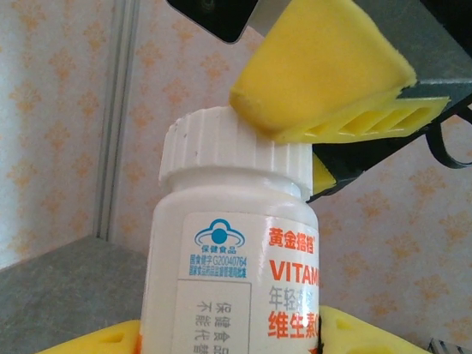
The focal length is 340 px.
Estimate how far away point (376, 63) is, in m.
0.07
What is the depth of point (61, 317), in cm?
48.3
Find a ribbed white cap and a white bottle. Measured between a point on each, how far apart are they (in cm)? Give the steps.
Ribbed white cap: at (209, 137), depth ~ 7.4 cm
White bottle: at (230, 333), depth ~ 6.3 cm
Difference in the image plane ~ 3.9 cm
Depth difference = 7.4 - 6.3 = 1.1 cm
Total distance = sqrt(difference in the image plane**2 + depth difference**2) = sqrt(3.9**2 + 1.1**2) = 4.1 cm
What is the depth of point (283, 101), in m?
0.07
